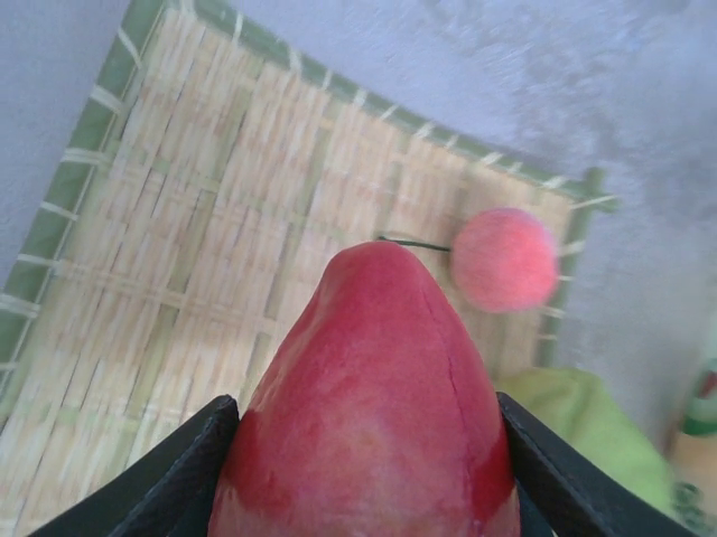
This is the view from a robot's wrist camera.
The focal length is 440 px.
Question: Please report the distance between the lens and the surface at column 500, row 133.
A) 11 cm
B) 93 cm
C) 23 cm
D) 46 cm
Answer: C

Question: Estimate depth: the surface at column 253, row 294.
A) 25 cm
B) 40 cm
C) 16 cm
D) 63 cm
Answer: C

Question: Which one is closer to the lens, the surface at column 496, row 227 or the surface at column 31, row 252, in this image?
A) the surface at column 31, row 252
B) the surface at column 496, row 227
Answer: A

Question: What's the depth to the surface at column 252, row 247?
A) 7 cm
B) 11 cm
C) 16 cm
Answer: C

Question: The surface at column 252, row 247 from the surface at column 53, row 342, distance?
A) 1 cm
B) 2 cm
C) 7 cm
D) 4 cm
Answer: C

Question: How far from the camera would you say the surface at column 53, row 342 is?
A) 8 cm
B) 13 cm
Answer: B

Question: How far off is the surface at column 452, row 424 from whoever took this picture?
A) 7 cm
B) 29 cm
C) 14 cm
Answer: A

